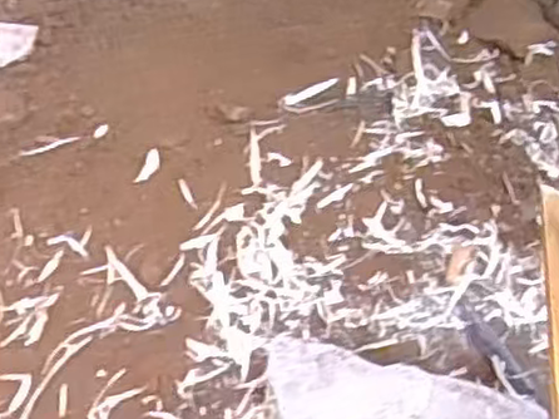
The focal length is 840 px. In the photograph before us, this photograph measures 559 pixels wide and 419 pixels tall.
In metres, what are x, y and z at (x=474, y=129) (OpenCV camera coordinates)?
(0.208, -0.085, 0.882)

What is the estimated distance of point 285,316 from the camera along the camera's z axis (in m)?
0.787

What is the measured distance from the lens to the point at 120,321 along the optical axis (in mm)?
844

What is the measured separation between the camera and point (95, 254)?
90.3 cm

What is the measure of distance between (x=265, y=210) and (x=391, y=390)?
280mm

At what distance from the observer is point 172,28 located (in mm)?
1075

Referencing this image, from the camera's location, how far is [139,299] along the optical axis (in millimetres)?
858

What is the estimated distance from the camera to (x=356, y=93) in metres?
0.976

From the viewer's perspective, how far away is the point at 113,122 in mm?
1029

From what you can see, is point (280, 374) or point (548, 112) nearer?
point (280, 374)

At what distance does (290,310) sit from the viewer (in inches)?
31.06

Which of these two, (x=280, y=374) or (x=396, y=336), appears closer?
(x=280, y=374)

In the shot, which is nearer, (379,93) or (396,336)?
(396,336)

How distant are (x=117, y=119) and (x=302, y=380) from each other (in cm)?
48.8

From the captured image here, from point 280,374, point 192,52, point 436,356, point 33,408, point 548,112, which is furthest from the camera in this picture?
point 192,52

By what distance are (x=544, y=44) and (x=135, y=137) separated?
19.48 inches

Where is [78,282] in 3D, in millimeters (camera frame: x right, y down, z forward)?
(-195, 71, 885)

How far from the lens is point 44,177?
957 mm

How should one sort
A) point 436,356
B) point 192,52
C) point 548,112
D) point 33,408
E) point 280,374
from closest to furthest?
point 280,374 < point 436,356 < point 33,408 < point 548,112 < point 192,52

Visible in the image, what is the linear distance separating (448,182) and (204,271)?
256 mm

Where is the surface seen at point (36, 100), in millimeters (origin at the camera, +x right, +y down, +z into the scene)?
(-279, -129, 1035)

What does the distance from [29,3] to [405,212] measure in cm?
57.0

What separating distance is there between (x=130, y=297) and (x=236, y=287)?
113 millimetres
